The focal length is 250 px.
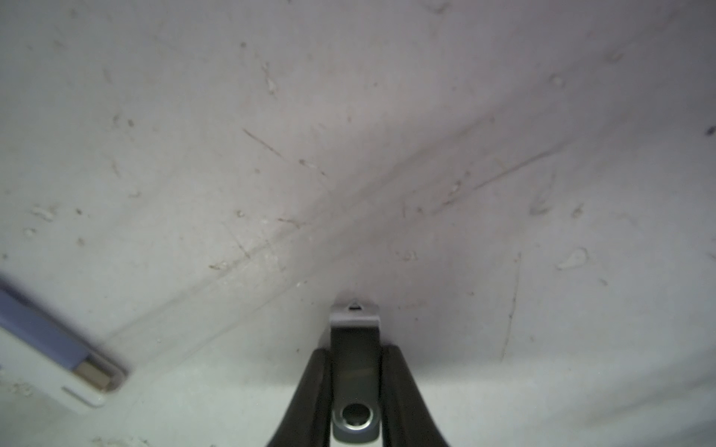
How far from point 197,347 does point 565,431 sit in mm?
155

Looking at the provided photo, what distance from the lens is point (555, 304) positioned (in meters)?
0.088

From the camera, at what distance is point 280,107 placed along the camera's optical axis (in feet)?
0.229

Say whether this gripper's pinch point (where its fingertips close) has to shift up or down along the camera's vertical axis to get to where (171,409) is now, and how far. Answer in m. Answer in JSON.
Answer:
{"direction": "down", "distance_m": 0.024}

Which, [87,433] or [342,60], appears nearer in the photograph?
[342,60]

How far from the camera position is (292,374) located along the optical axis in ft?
0.330

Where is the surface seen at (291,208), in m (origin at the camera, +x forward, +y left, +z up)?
(0.079, 0.020, 0.003)

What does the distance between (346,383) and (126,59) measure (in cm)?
11.0

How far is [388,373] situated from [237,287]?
57mm

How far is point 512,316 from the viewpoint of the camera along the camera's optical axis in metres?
0.090

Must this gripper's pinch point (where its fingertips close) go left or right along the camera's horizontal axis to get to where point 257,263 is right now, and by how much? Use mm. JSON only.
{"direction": "left", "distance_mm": 33}

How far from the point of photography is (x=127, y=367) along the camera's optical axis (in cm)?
10.0

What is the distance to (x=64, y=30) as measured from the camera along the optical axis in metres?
0.065

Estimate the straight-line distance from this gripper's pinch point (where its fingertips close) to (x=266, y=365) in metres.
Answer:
0.035

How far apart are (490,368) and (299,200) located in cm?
9.4

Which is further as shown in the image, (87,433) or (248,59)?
(87,433)

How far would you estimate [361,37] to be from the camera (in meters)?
0.065

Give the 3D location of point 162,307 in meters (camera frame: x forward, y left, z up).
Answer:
(0.090, 0.069, -0.030)

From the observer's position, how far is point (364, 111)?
0.070 m

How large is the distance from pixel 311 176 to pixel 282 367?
72mm

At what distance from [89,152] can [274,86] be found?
59 millimetres

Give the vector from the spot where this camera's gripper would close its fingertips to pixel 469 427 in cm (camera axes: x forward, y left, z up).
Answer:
(1.3, -4.9, -3.3)

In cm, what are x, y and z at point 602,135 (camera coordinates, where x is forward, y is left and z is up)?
(7.1, -7.1, 2.2)

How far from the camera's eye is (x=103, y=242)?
0.271 feet
